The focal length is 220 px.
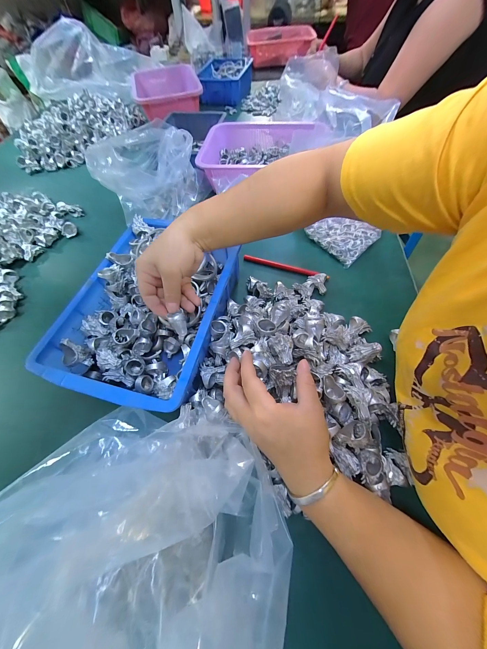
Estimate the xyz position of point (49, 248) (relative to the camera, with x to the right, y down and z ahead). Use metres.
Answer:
(-0.440, -0.173, 0.486)

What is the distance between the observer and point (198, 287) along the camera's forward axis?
13.92 inches

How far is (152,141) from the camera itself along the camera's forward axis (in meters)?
0.509

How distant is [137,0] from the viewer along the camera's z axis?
151.9 centimetres

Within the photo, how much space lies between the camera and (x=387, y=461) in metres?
0.257

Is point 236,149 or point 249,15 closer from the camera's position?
point 236,149

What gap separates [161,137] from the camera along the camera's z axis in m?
0.507

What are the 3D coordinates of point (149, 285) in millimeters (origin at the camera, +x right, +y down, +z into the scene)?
(-121, -50, 276)

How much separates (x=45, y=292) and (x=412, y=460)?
626mm

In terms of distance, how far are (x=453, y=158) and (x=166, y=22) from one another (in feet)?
8.608

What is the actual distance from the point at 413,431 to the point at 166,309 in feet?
1.033

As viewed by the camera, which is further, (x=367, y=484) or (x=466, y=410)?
(x=367, y=484)

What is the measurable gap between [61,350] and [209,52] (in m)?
1.244

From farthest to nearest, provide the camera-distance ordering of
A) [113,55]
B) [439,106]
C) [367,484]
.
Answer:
[113,55]
[367,484]
[439,106]

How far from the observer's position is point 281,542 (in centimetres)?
20.5

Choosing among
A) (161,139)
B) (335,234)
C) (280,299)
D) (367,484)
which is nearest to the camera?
(367,484)

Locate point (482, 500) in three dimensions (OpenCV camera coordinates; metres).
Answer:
(0.161, 0.118, 0.146)

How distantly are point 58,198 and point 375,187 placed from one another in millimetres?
741

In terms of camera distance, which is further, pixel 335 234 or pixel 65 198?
pixel 65 198

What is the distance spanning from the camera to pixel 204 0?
4.611 feet

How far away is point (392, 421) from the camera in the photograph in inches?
10.29

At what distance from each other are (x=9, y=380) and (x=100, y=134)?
2.650ft

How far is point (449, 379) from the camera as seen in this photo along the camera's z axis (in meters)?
0.194
